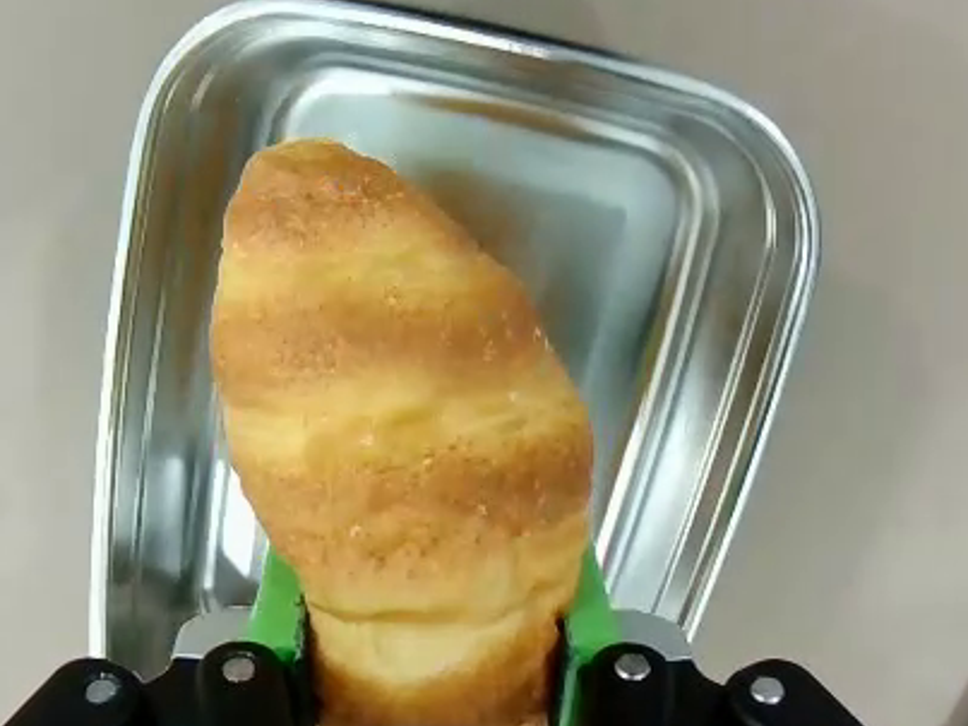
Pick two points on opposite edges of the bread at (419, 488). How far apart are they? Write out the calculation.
Actual span ≈ 4.6 cm
Opposite edges: (267, 535), (588, 437)
Apparent span = √((588 − 267)² + (535 − 437)²) = 336 px
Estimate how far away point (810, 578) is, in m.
0.222
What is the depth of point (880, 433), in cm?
21.0
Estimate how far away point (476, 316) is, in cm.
11.2
